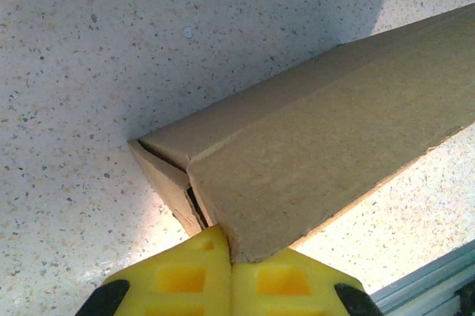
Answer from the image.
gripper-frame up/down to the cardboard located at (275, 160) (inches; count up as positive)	0.7
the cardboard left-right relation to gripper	right
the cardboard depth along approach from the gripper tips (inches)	0.9
